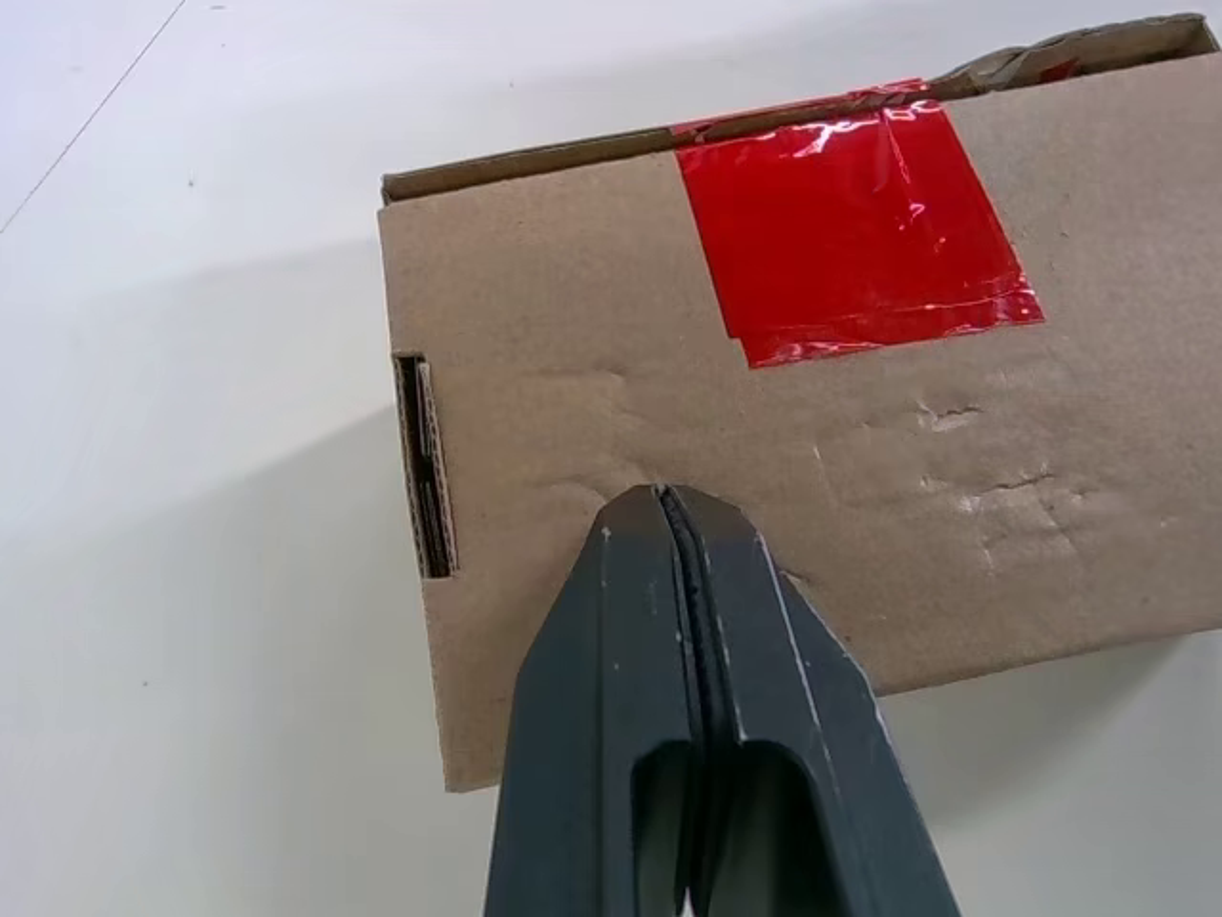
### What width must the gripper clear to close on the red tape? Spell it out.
five centimetres

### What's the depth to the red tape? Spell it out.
eleven centimetres

